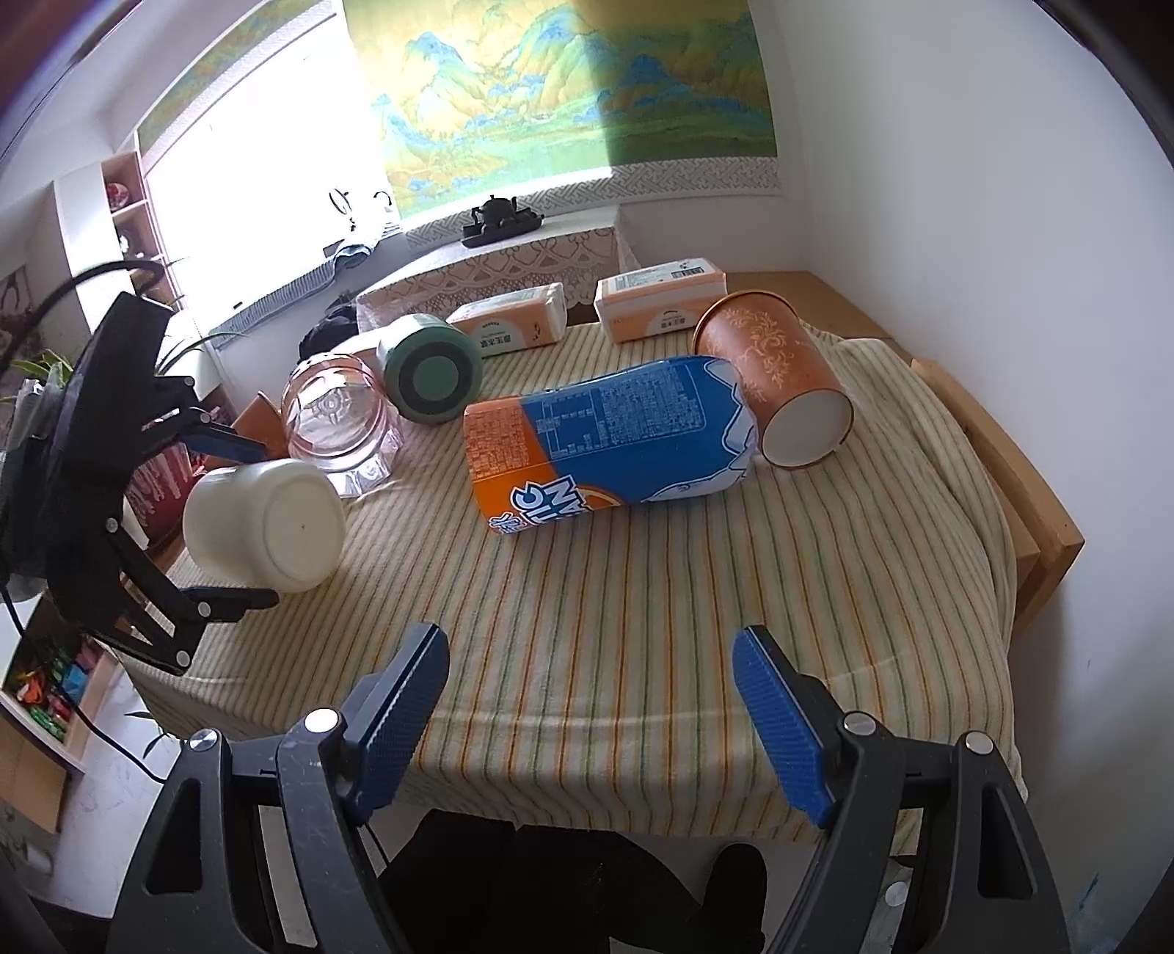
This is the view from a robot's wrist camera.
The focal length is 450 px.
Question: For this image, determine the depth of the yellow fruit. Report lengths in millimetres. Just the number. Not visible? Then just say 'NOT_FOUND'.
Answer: NOT_FOUND

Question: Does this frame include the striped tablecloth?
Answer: yes

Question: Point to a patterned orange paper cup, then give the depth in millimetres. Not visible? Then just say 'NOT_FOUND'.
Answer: (778, 386), 191mm

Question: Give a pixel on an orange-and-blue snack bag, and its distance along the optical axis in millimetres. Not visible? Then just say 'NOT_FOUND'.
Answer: (610, 445), 185mm

